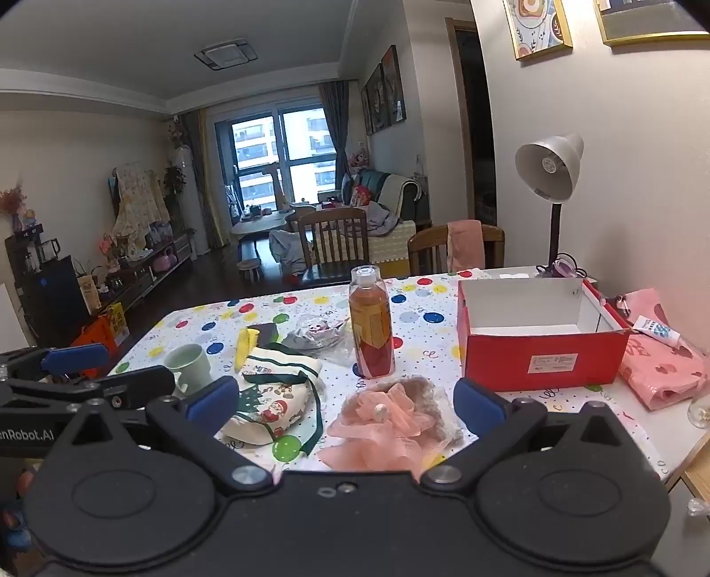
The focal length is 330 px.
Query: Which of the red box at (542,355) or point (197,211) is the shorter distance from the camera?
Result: I'd say the red box at (542,355).
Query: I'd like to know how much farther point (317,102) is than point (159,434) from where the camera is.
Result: Roughly 4.41 m farther from the camera.
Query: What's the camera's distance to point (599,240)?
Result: I'd estimate 0.74 m.
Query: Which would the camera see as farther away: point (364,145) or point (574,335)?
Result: Point (364,145), it's more distant.
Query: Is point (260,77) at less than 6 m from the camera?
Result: Yes.
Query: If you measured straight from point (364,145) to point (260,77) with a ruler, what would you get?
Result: Straight line: 1.90 m.
